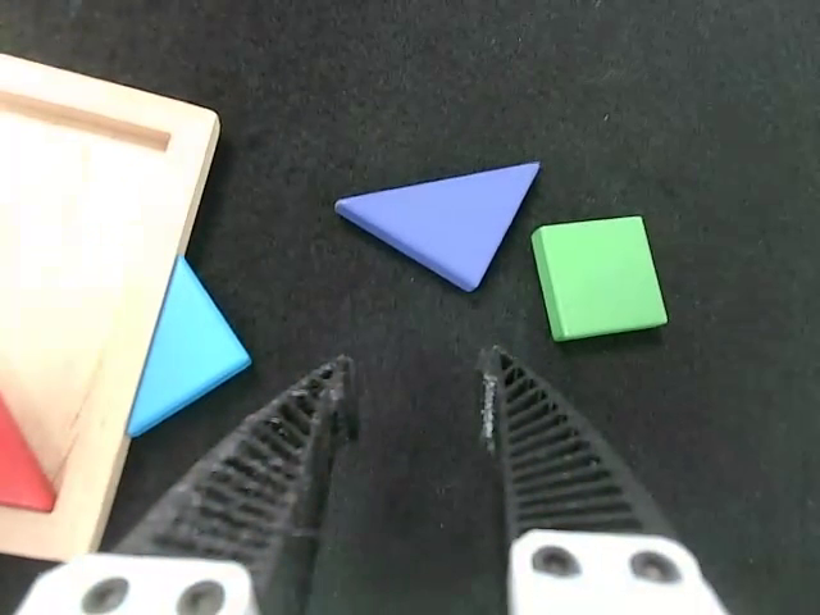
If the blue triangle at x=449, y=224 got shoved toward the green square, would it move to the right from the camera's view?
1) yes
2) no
1)
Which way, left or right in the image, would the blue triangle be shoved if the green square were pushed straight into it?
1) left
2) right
1)
